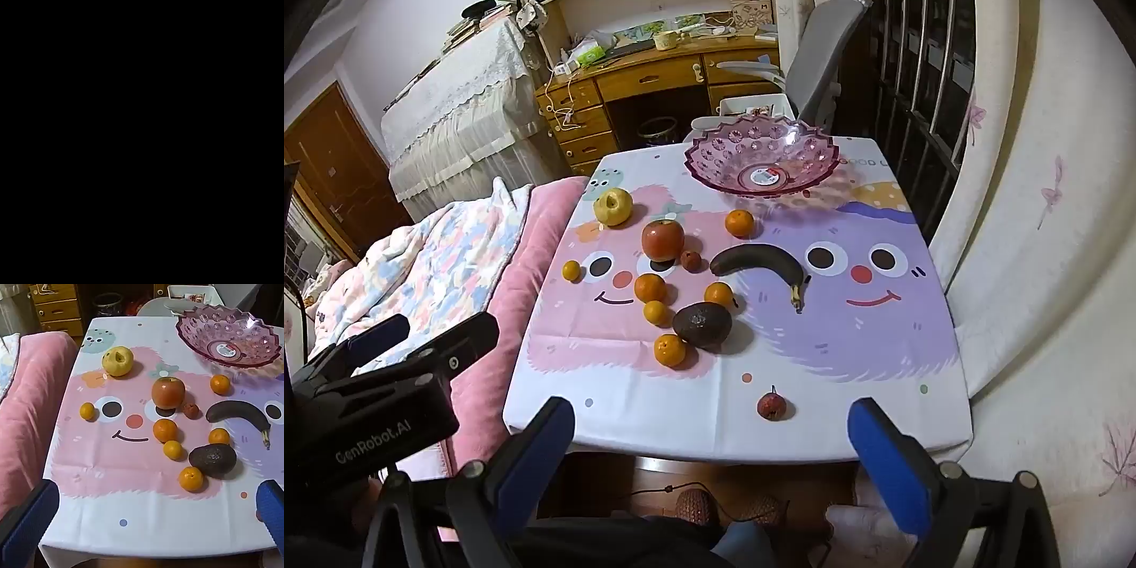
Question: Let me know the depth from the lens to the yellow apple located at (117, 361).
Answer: around 0.510 meters

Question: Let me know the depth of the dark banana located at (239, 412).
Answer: around 0.453 meters

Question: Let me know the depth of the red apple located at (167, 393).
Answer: around 0.446 meters

